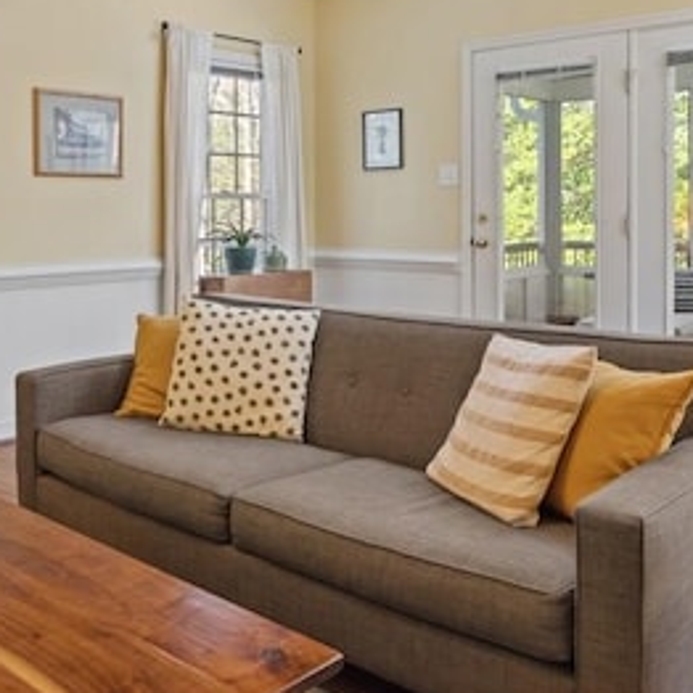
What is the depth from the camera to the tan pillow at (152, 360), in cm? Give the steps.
Edge pixels: (158, 314), (139, 418)
True size parallel to the image plane ≈ 37.0 cm
Size in the image = sqrt((158 - 139)^2 + (418 - 314)^2) = 106 px
Focal length ≈ 890 px
Depth = focal length * true size / size in the image = 890 * 37.0 / 106 = 310.7 cm
